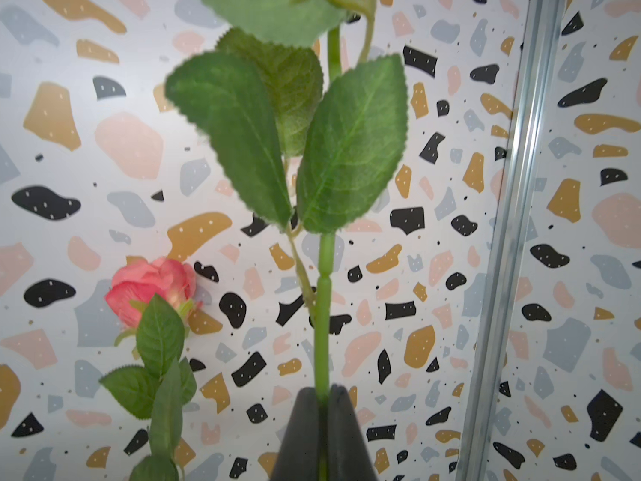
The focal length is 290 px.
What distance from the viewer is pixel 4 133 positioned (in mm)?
256

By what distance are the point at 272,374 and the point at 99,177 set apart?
11.08 inches

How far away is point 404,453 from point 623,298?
362mm

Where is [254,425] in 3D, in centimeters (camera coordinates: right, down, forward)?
(-8.5, 22.2, 37.4)

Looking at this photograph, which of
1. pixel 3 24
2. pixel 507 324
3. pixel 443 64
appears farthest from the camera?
pixel 507 324

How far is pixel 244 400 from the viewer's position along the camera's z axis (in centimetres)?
36.5

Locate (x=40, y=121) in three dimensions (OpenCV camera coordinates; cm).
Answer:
(-25.3, -10.0, 26.3)

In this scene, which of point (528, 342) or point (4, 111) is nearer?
point (4, 111)

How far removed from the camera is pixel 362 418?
1.400 ft

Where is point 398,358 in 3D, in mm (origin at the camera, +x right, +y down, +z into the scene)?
(118, 165, 432)

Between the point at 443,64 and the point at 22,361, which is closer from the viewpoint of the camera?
the point at 22,361

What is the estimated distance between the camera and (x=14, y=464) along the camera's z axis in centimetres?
29.5

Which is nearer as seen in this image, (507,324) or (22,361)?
(22,361)

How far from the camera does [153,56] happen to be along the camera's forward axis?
0.934 feet

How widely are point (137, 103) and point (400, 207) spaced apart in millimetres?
322

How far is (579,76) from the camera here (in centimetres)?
37.4

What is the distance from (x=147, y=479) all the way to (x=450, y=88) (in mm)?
485

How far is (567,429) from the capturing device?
38.2cm

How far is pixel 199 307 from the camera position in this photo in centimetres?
33.1

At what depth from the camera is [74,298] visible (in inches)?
11.45

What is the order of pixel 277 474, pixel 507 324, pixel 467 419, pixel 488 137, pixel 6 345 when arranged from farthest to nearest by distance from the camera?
pixel 467 419
pixel 507 324
pixel 488 137
pixel 6 345
pixel 277 474

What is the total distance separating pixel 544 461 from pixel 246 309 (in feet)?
1.516
